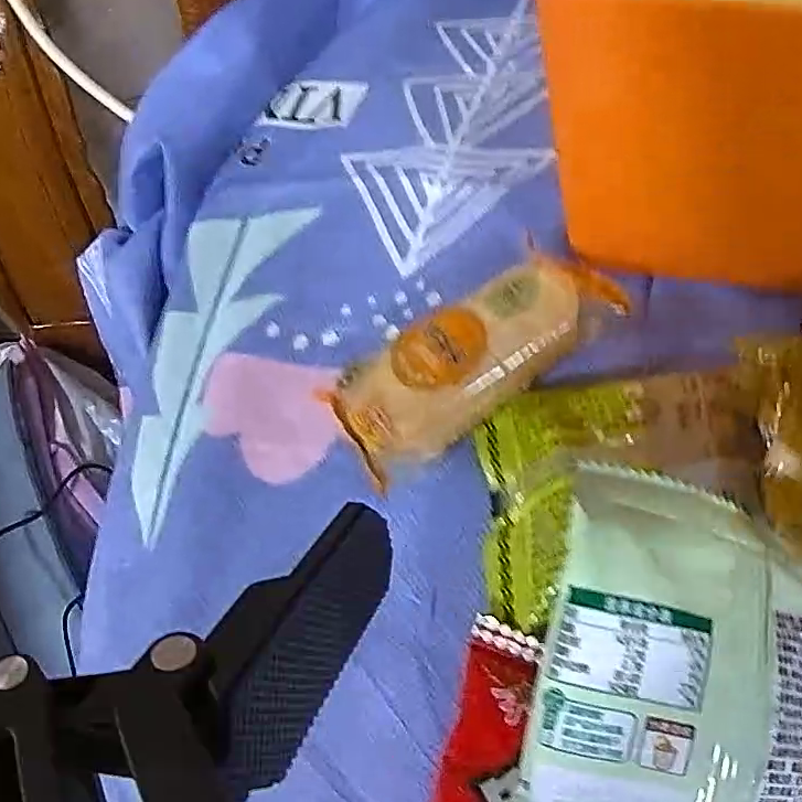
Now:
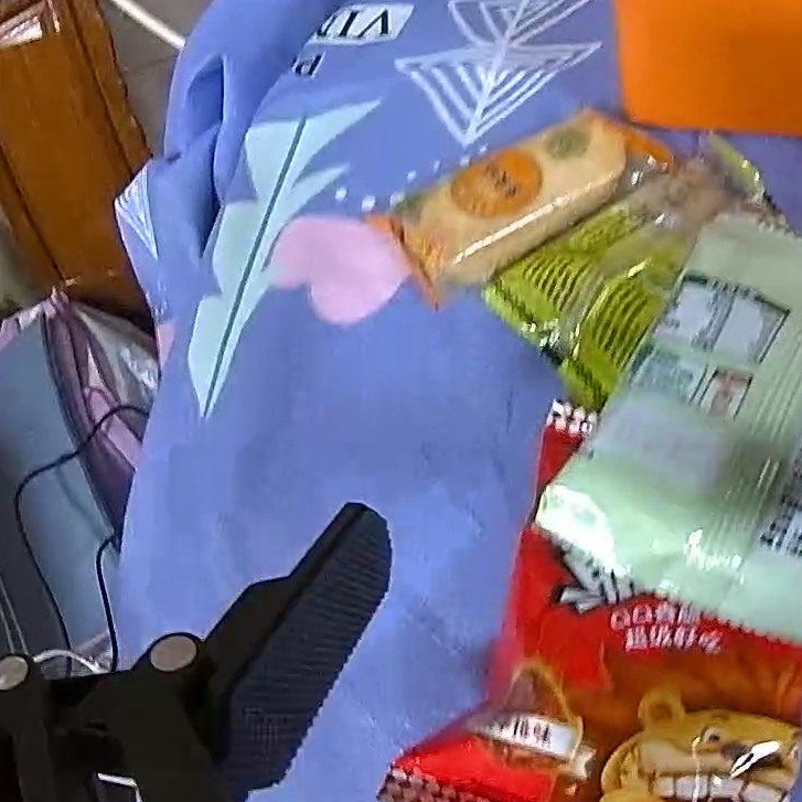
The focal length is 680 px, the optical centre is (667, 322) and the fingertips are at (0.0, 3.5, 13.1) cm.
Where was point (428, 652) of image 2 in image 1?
out of view
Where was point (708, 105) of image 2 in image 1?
[668, 253]
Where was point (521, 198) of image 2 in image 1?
[464, 363]
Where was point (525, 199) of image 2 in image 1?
[469, 364]
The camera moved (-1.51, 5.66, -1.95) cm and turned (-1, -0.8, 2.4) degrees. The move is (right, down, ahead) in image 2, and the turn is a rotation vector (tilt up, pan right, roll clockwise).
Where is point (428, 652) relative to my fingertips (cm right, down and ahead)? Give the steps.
Same point in image 1: out of view, so can't triangulate
Depth: about 16.0 cm
Right of the camera: about -6.5 cm
Down from the camera: about 8.9 cm
Offset = (right, down, depth) - fingertips = (-6.5, 8.9, 16.0) - (0.0, 3.5, 13.1) = (-6.5, 5.4, 2.9) cm
If I closed now, would that point be between the fingertips? no
